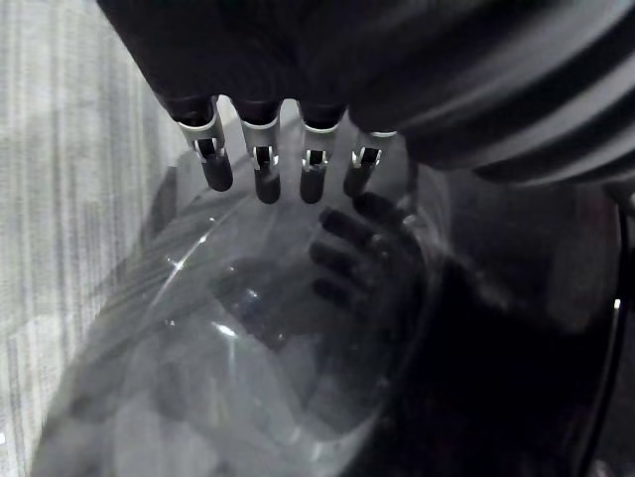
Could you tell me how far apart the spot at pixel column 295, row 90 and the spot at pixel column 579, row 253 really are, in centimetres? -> 14.6 cm
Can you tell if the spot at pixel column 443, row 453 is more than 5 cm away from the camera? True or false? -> true
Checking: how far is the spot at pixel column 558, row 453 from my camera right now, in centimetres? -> 11.1 cm
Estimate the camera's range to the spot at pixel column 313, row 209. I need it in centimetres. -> 20.1 cm
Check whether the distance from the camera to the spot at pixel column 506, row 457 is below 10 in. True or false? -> true
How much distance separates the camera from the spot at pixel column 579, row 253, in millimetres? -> 136 mm
